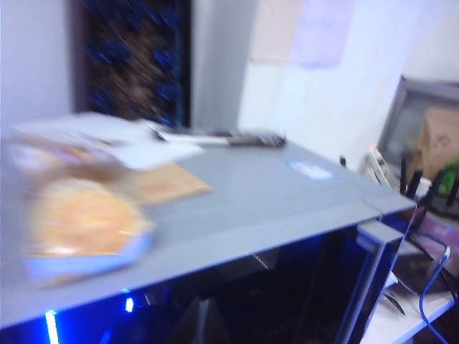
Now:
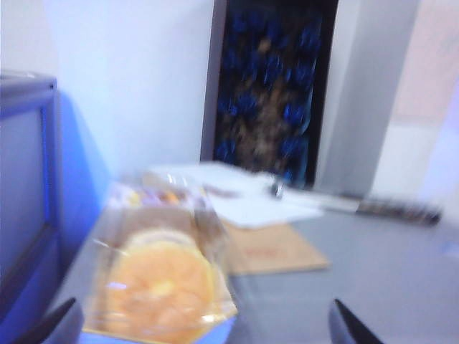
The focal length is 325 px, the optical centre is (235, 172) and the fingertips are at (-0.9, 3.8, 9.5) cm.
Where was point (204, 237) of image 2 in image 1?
[110, 182]
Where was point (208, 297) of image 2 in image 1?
[125, 222]
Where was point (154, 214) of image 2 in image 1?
[64, 168]
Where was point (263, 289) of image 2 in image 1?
[163, 212]
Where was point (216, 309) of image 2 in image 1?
[134, 229]
